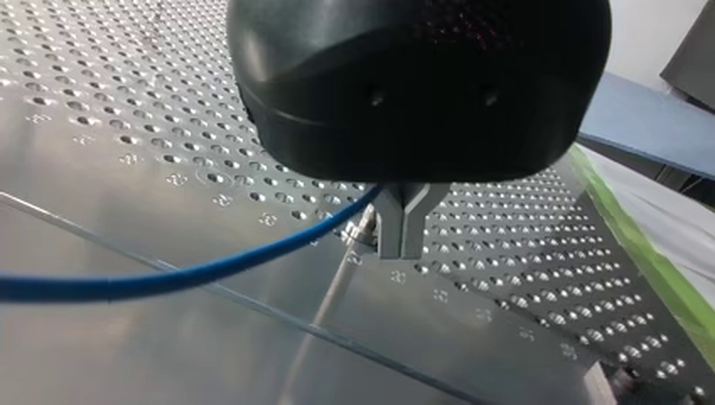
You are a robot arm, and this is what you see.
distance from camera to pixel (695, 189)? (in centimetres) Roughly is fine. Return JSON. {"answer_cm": 87}
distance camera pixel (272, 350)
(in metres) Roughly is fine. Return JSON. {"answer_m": 0.15}
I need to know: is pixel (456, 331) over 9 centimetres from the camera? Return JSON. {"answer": true}
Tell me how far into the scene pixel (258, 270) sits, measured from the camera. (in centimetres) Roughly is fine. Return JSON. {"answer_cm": 18}
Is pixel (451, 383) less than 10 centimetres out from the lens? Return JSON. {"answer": false}
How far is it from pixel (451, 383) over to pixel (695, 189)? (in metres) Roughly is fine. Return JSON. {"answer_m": 0.89}
